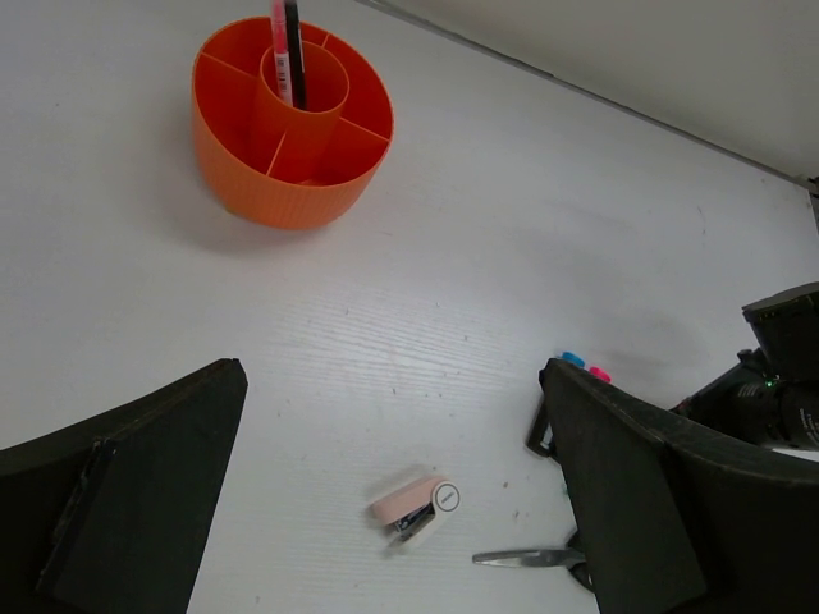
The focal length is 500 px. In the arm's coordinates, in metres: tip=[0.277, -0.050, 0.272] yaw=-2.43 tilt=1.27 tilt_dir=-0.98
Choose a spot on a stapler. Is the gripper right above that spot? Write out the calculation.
Stapler: pixel (416, 511)
Going straight down, the gripper lands at: (275, 449)
Error right in the image ≈ 0.108 m
Error up in the image ≈ -0.044 m
Image right, in the arm's axes = (cos(yaw), sin(yaw)) = (cos(-2.43), sin(-2.43)) = (-0.757, -0.653)
Image up, in the arm's axes = (-sin(yaw), cos(yaw)) = (0.653, -0.757)
Move = error right × image right + error up × image up = 0.108 × (-0.757, -0.653) + (-0.044) × (0.653, -0.757) = (-0.110, -0.037) m
Target = tip + move = (0.277, -0.050) + (-0.110, -0.037) = (0.167, -0.087) m
Length of the move = √((-0.110)² + (-0.037)²) = 0.116 m
Lined up (within 0.02 m)? 0.116 ≥ 0.02, so no
